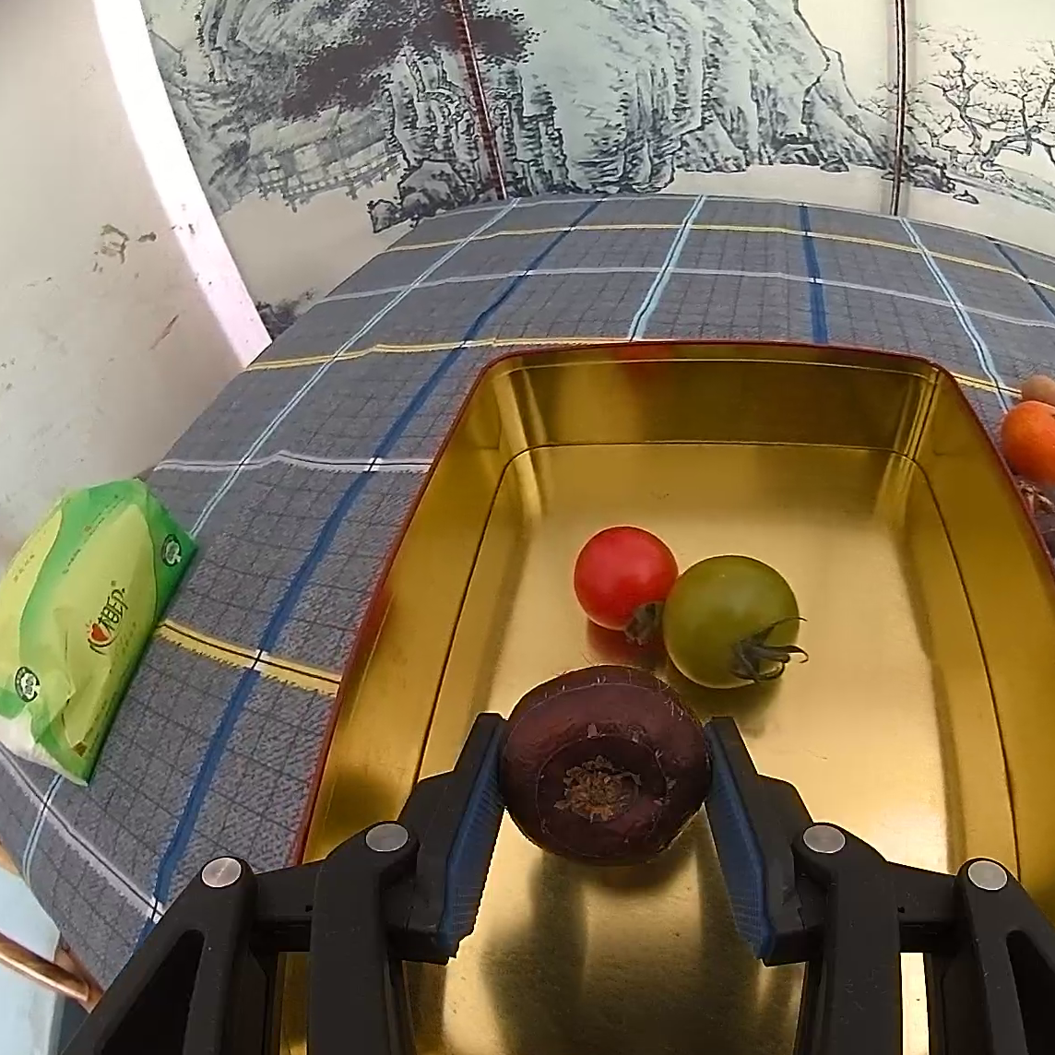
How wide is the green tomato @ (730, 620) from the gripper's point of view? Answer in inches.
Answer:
1.5 in.
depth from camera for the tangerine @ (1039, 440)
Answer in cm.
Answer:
17.9 cm.
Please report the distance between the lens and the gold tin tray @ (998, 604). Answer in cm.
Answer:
14.4 cm.
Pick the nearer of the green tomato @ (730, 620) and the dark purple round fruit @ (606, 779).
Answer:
The dark purple round fruit.
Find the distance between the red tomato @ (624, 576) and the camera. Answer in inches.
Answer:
6.3 in.
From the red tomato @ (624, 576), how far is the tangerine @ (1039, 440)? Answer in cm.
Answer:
18.6 cm.
